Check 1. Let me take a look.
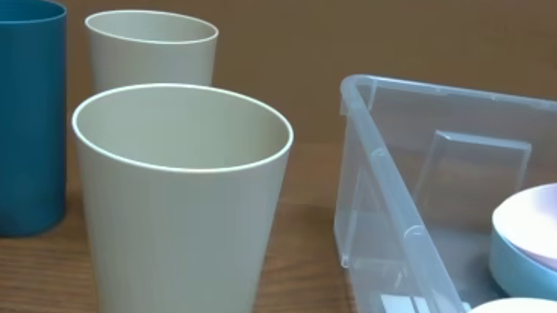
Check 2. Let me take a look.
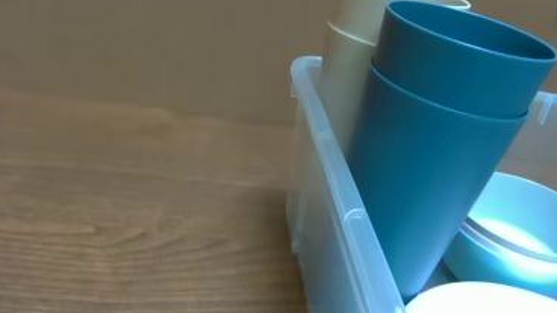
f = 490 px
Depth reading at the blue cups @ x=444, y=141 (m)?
The depth is 0.249 m.
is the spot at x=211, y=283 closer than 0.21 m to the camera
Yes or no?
no
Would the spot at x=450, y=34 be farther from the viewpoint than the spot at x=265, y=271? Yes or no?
no
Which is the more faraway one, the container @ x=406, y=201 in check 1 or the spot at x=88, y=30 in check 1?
The spot at x=88, y=30 in check 1 is further.
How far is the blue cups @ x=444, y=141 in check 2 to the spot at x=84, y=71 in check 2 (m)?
My estimate is 0.462 m.
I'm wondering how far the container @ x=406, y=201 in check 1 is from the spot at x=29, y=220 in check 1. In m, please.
About 0.293 m, straight-line.
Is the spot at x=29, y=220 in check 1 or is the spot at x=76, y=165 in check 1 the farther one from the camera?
The spot at x=76, y=165 in check 1, I'd say.
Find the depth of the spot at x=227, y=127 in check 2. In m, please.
Looks like 0.589 m.
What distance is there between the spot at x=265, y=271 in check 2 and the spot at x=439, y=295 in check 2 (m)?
Around 0.128 m.
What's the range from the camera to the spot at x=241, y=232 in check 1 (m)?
The spot at x=241, y=232 in check 1 sits about 0.190 m away.
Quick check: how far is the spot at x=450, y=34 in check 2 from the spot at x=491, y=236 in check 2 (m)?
~0.150 m
